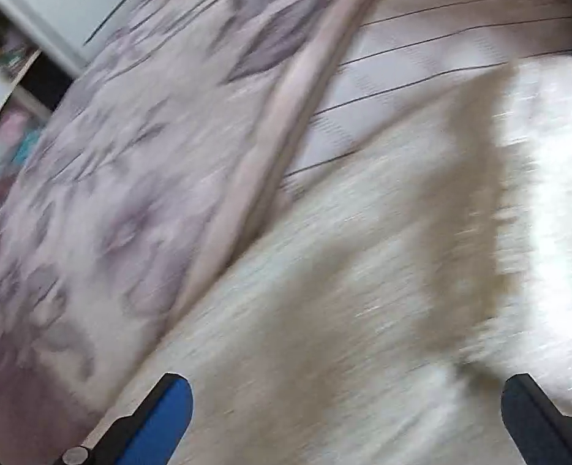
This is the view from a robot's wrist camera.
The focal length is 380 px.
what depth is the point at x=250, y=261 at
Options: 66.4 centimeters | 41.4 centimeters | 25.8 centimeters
25.8 centimeters
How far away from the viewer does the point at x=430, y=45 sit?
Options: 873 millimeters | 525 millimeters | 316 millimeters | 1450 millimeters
316 millimeters
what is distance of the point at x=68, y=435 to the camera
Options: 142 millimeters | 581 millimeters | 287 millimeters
287 millimeters
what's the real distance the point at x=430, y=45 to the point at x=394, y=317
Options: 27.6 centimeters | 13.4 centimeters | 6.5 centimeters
27.6 centimeters
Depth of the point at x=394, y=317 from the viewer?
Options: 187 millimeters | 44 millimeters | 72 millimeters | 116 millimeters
187 millimeters
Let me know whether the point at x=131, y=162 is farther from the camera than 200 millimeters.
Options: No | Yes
Yes
